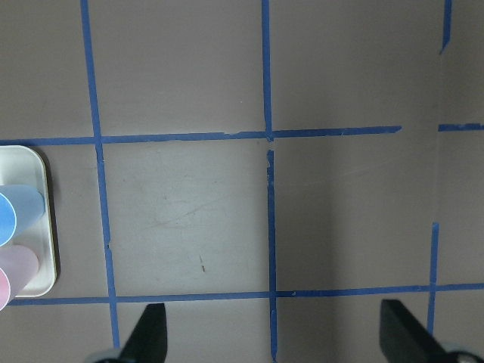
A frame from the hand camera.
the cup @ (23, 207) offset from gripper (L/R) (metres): left 0.30
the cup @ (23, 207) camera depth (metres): 0.46
